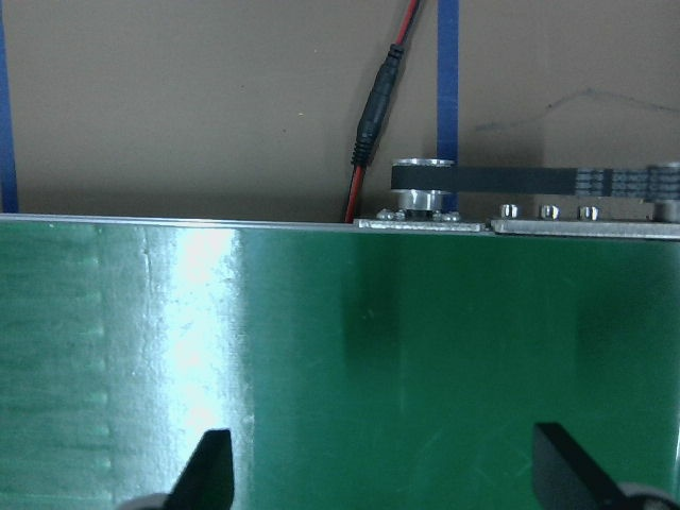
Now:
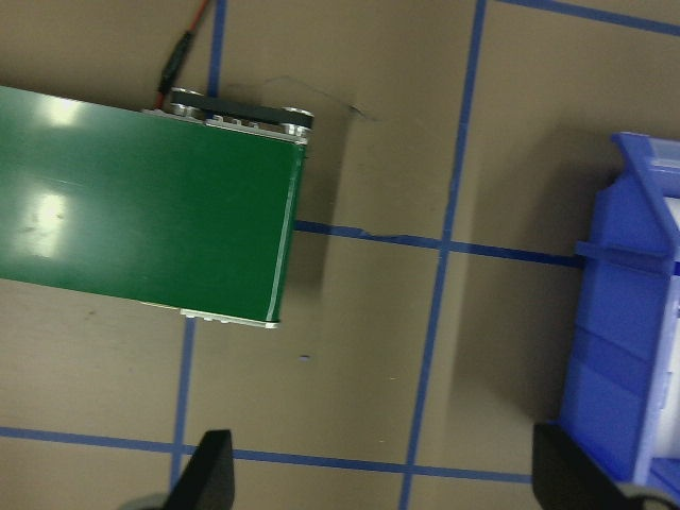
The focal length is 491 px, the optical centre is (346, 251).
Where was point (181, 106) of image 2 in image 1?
[413, 193]
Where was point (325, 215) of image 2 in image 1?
out of view
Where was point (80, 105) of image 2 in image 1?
[237, 229]
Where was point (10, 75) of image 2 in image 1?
[116, 179]
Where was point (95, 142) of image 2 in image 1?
[272, 296]
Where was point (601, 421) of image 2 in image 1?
out of view
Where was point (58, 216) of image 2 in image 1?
hidden
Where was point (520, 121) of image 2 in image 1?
out of view
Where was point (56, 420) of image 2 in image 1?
out of view
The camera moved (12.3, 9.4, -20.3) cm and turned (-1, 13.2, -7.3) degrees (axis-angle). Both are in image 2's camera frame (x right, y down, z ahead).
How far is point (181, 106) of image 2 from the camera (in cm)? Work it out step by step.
In image 1: (413, 193)
Lens distortion: small
Without the rotation = (413, 193) rotated by (1, -13.2, 7.3) degrees = (307, 186)
Disparity in x = 307 - 181 = 126 px
Pixels from centre = 307 - 346 = -39 px
Depth = (focal length * move right - pixels from centre * move ahead) / disparity = (491 * 12.3 - (-39) * (-20.3)) / 126 = (6039.3 - 791.7) / 126 = 5247.6 / 126 = 41.6 cm
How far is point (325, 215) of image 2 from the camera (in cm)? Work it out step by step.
In image 1: out of view, so can't triangulate
Depth ~ 47.4 cm
